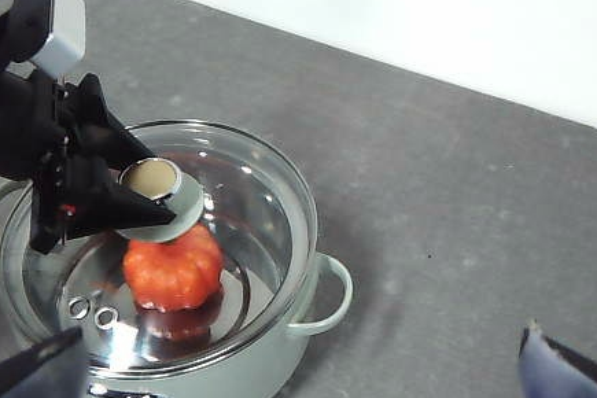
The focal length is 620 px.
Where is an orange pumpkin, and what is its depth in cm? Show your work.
Position in the image: (172, 275)
Opposite edges: (128, 282), (222, 259)
Size in pixels = sqrt((222 - 128)**2 + (282 - 259)**2) = 97 px
True size ~ 7.8 cm
Distance = focal length * true size / size in pixels = 620 * 7.8 / 97 = 49.9 cm
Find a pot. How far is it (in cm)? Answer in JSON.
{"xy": [177, 376], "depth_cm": 41.0}
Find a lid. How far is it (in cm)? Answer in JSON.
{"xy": [260, 213], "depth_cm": 54.8}
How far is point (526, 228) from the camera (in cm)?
68.3
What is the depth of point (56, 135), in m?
0.392
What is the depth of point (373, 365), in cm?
56.8
